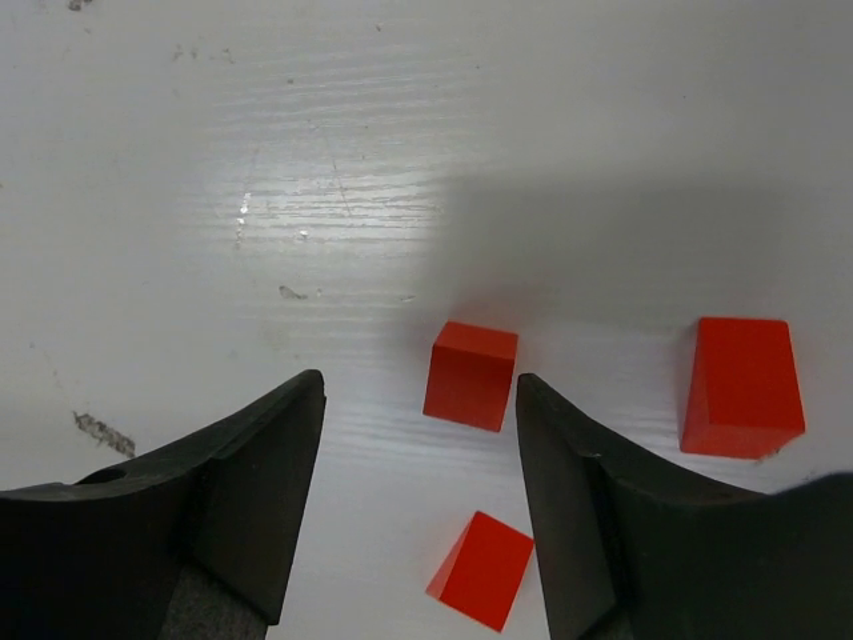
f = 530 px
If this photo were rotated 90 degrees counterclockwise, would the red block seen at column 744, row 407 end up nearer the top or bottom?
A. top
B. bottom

A

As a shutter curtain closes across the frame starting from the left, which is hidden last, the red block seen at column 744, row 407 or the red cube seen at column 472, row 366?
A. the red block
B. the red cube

A

